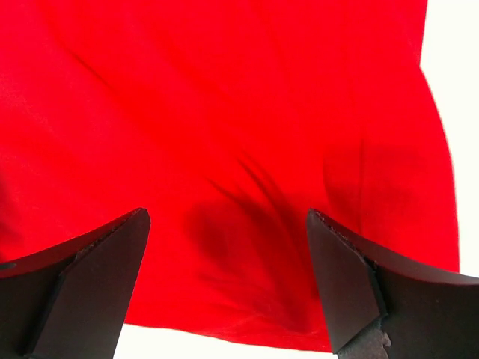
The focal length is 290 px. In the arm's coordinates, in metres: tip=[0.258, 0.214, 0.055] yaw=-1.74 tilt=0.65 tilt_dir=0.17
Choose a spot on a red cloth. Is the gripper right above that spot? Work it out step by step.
Red cloth: pixel (227, 117)
Spot straight below the gripper: (245, 194)
Gap right in the image ≈ -0.011 m
Gap up in the image ≈ 0.047 m
Image right, in the arm's axes = (cos(yaw), sin(yaw)) = (cos(-1.74), sin(-1.74)) = (-0.168, -0.986)
Image up, in the arm's axes = (-sin(yaw), cos(yaw)) = (0.986, -0.168)
Move = gap right × image right + gap up × image up = -0.011 × (-0.168, -0.986) + 0.047 × (0.986, -0.168) = (0.048, 0.003) m
Target = tip + move = (0.258, 0.214) + (0.048, 0.003) = (0.306, 0.217) m
Distance to move = √(0.048² + 0.003²) = 0.048 m
Lined up (within 0.02 m)? 0.048 ≥ 0.02, so no
